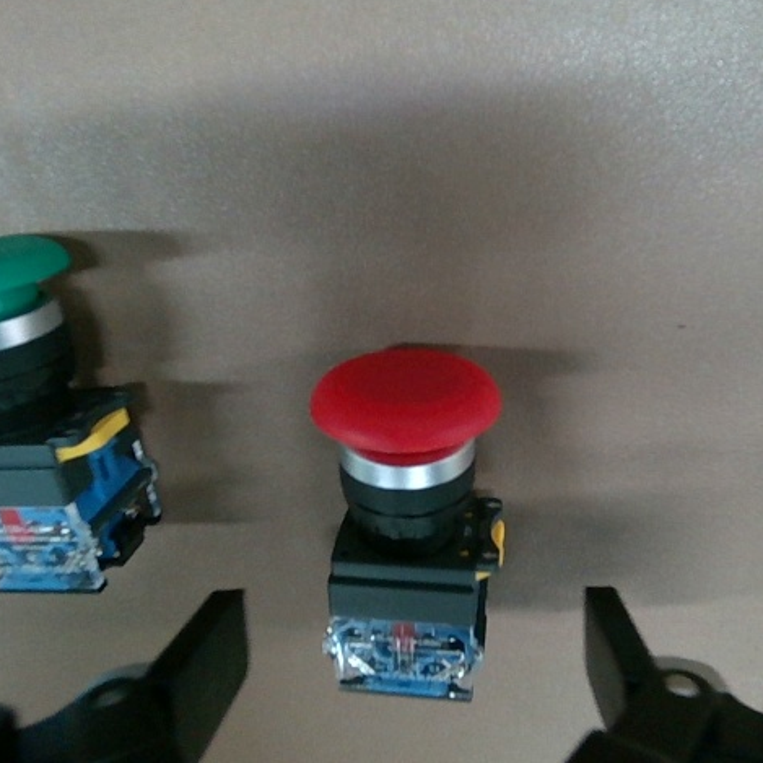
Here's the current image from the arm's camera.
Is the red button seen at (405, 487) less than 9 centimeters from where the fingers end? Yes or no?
Yes.
